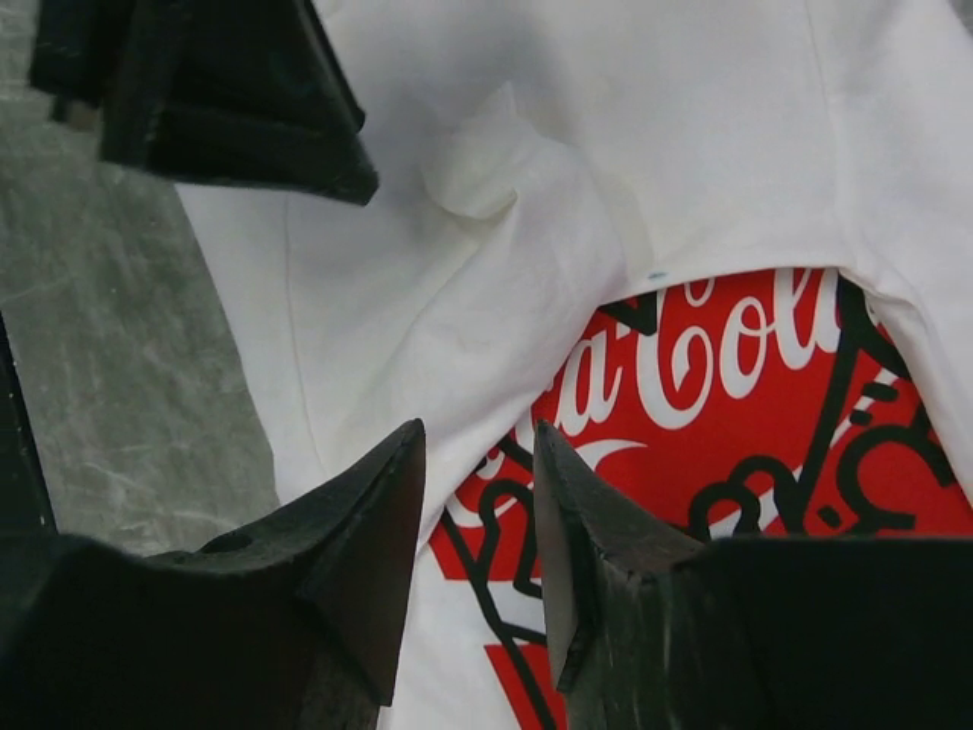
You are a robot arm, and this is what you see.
the white cloth located at (826, 98) horizontal offset from tool tip (mm; count right as positive): 130
the white cloth located at (826, 98) forward offset from the fingertips along the approach axis (mm): 144
